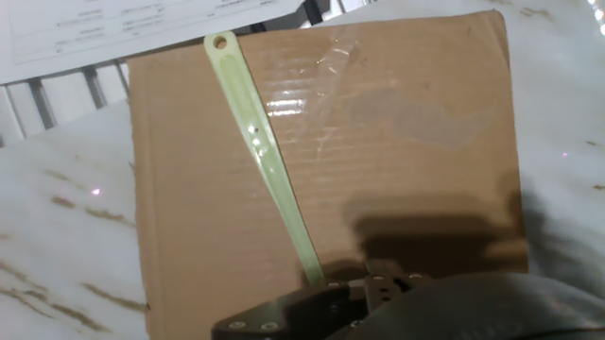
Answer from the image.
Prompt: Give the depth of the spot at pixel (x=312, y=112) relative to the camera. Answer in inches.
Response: 12.8 in

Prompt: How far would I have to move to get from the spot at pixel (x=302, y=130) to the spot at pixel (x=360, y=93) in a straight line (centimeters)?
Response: 5.3 cm

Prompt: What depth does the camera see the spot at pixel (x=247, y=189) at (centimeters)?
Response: 32.7 cm

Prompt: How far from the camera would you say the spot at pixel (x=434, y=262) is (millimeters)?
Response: 321 mm

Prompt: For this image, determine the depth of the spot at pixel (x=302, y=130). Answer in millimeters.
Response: 326 mm

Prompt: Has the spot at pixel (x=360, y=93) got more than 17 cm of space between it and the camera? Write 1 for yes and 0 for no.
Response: 1

